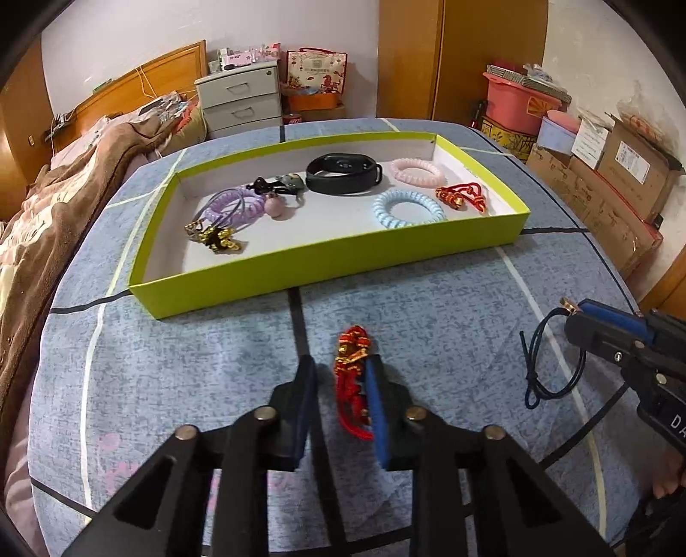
The distance between the lens and the spot at x=417, y=462 is 0.06m.
The photo places the spot at x=308, y=394 at a depth of 0.10m.
In camera coordinates, the spot at x=302, y=237 has a depth of 0.18m.
The distance from the camera to the spot at x=345, y=229 comes out to 0.18m.
The range from the camera to the spot at x=238, y=333 is 0.14m.
As the crow flies, the spot at x=474, y=366 to the spot at x=308, y=394 is 0.09m.
The spot at x=491, y=149 sits deeper in the scene than the spot at x=474, y=366, by 0.17m.
The distance of the spot at x=345, y=229 from the spot at x=302, y=237 is about 0.03m.
